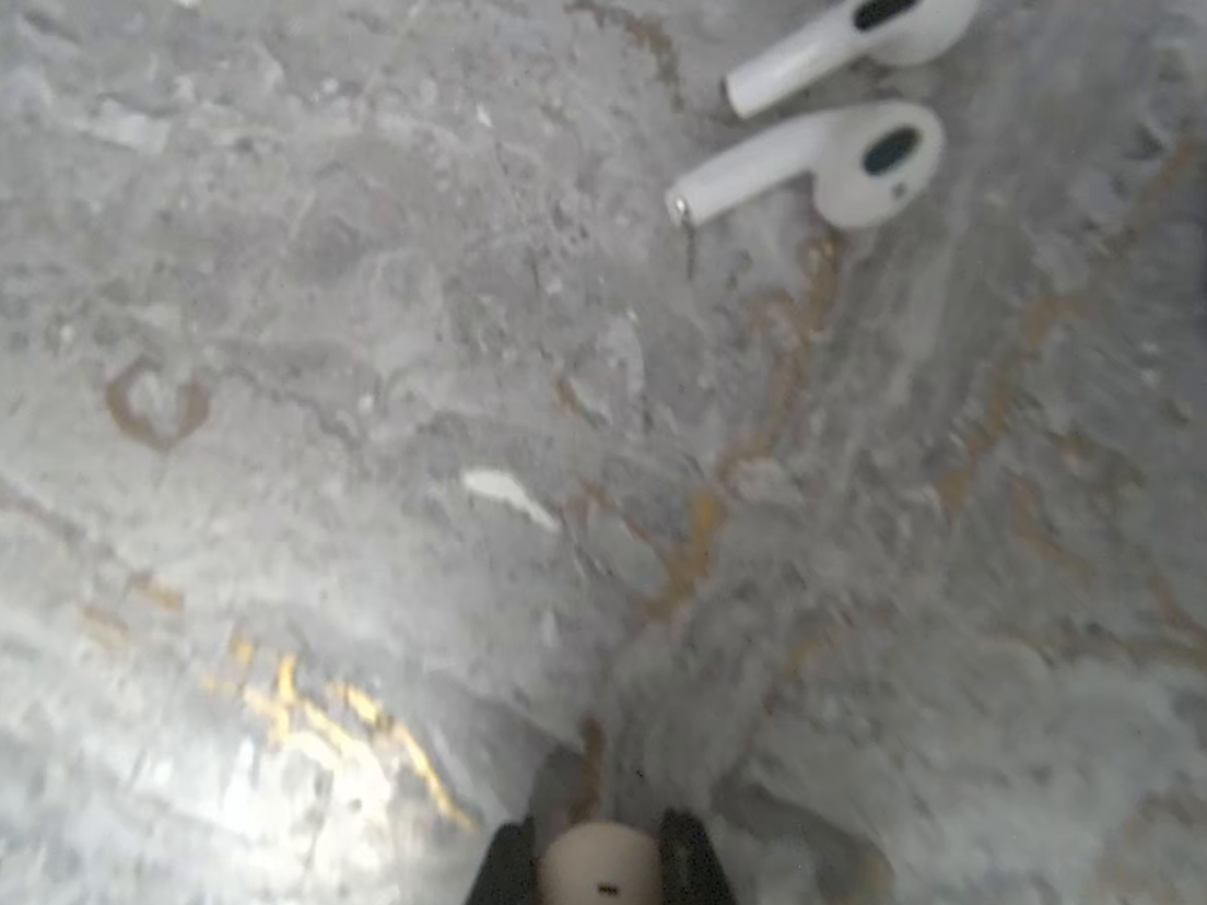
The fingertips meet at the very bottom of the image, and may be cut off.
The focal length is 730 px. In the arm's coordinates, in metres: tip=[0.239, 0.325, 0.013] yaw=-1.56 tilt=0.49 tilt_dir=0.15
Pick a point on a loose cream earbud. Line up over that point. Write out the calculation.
Loose cream earbud: at (597, 893)
Going straight down, the gripper lands at: (590, 842)
Offset right in the picture ≈ 0.002 m
Offset up in the picture ≈ 0.005 m (measured in the arm's xy plane; from this camera angle, the point appears below the landing spot)
Picture right, in the arm's axes = (cos(yaw), sin(yaw)) = (cos(-1.56), sin(-1.56)) = (0.011, -1.000)
Picture up, in the arm's axes = (-sin(yaw), cos(yaw)) = (1.000, 0.011)
Move = offset right × picture right + offset up × picture up = 0.002 × (0.011, -1.000) + 0.005 × (1.000, 0.011) = (0.005, -0.002) m
Target = tip + move = (0.239, 0.325) + (0.005, -0.002) = (0.244, 0.323) m
Length of the move = √(0.005² + (-0.002)²) = 0.005 m
Lined up before moving (within 0.02 m)? 0.005 < 0.02, so yes
